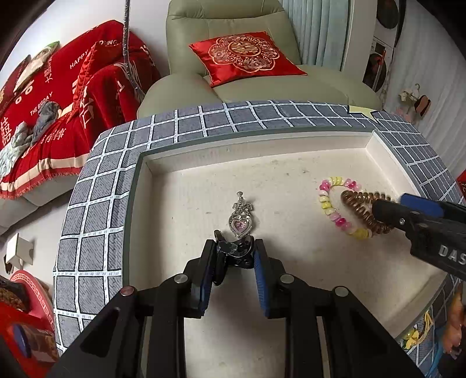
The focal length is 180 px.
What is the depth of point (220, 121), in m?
0.240
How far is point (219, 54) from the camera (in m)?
0.573
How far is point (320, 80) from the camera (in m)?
0.577
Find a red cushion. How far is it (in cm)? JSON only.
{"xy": [230, 58], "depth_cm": 55.9}
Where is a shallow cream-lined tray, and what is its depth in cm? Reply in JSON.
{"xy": [185, 196], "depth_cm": 16.1}
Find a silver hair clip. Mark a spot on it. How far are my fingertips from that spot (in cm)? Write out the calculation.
Where the fingertips would meet: pixel (234, 245), depth ≈ 13.1 cm
Silver hair clip: pixel (240, 221), depth ≈ 13.8 cm
Forward = object depth - fingertip depth = 13.8 - 13.1 = 0.7 cm
Right of the fingertips ≈ 0.4 cm
Down from the fingertips ≈ -1.8 cm
Total distance = sqrt(forward^2 + right^2 + down^2) = sqrt(0.7^2 + 0.4^2 + (-1.8)^2) = 2.0 cm
